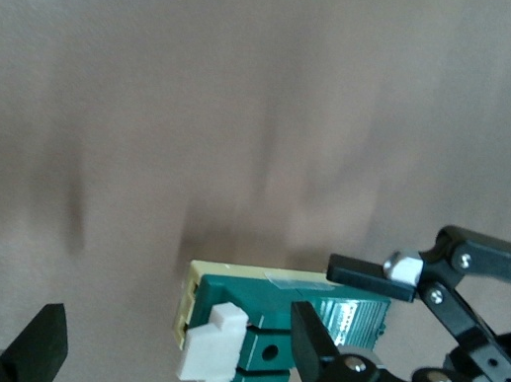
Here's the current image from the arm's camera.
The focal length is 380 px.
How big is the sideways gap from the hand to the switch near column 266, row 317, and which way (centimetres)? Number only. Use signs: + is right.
4
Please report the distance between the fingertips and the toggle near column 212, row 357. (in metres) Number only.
0.03
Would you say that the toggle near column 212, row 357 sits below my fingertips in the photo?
yes
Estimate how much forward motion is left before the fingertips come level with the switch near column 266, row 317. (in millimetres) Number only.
7
